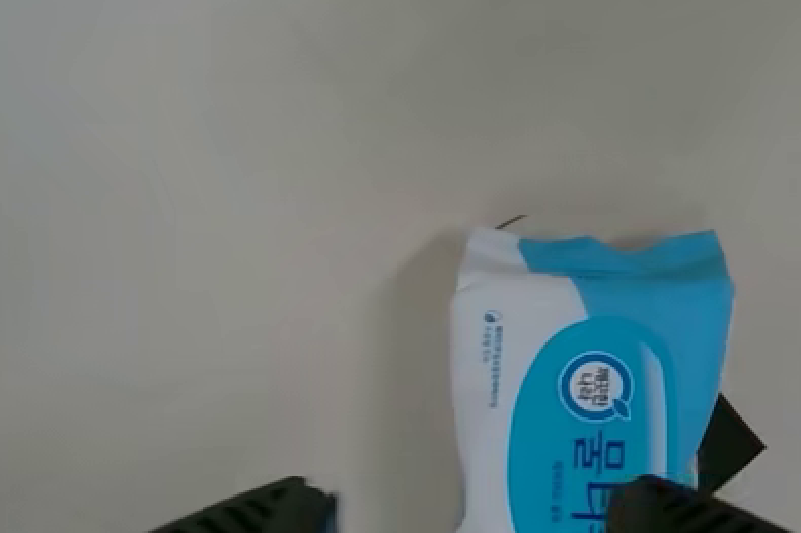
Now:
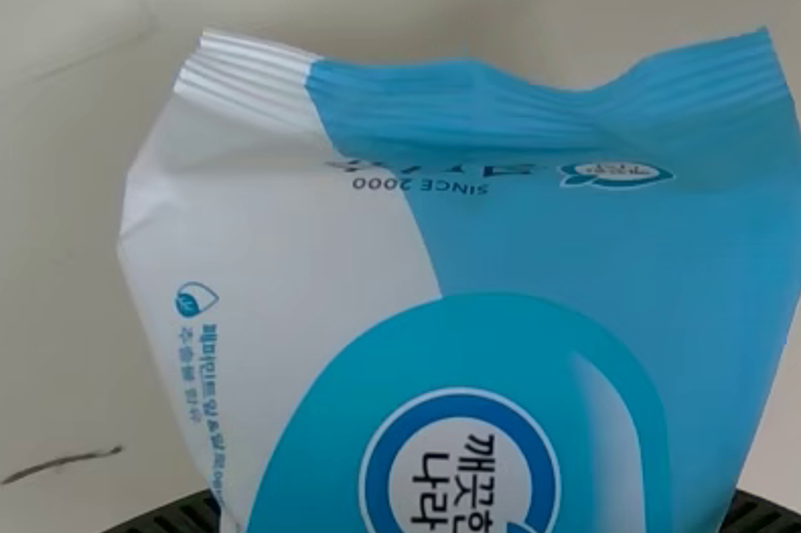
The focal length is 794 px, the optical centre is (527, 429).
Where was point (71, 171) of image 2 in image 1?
[474, 66]
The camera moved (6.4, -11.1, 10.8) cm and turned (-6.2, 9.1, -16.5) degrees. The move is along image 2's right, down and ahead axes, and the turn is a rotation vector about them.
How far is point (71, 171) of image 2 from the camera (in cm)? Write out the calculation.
Match in image 1: (474, 66)
Lens distortion: small
With the camera's turn undone = (474, 66) rotated by (6.2, -9.1, 16.5) degrees = (467, -67)
Parallax in x = 467 - 71 = 396 px
Pixels from centre = 467 - 527 = -60 px
Depth = (focal length * move right - pixels from centre * move ahead) / parallax = (794 * 6.4 - (-60) * 10.8) / 396 = (5081.6 - (-648)) / 396 = 5729.6 / 396 = 14.5 cm
